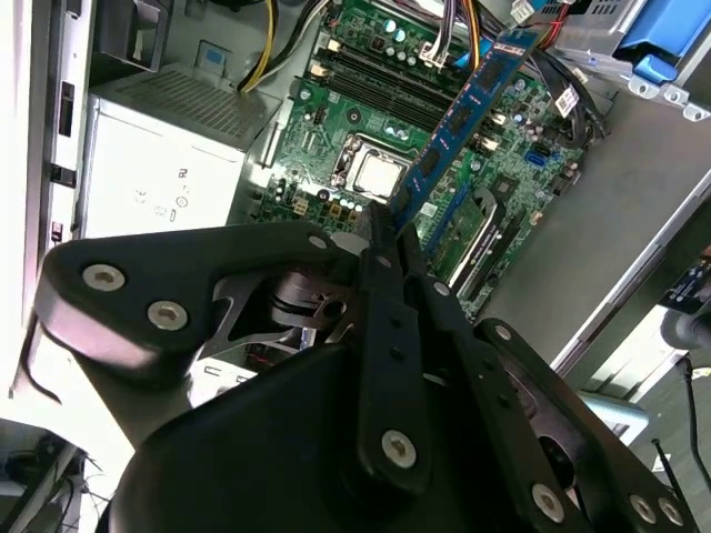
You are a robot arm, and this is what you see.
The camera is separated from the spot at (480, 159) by 0.38 m.
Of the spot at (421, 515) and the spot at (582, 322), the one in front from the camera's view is the spot at (421, 515).
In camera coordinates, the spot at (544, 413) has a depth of 0.11 m.
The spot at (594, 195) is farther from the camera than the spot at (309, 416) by 0.27 m.
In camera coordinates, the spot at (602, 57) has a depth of 0.23 m.
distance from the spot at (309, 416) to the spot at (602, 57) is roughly 0.25 m
